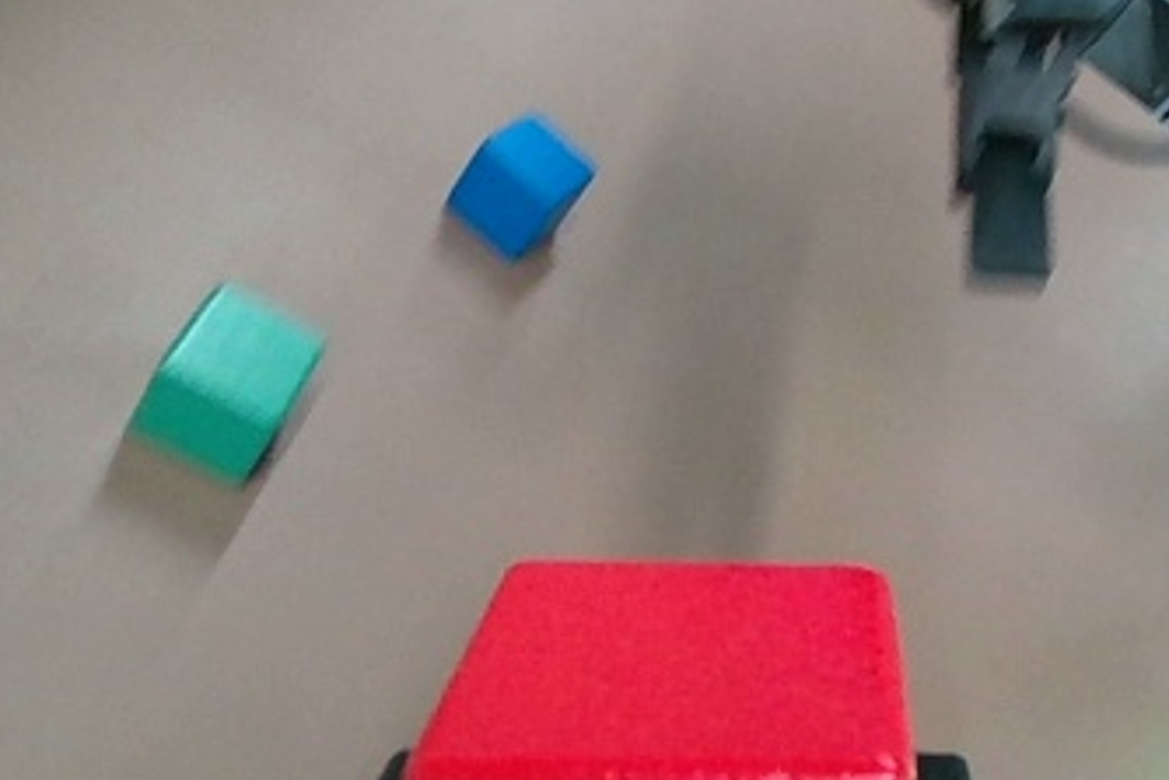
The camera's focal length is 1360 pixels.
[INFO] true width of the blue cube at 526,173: 2.3 inches.
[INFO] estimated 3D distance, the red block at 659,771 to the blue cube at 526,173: 24.0 inches.
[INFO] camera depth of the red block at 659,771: 5.3 inches.
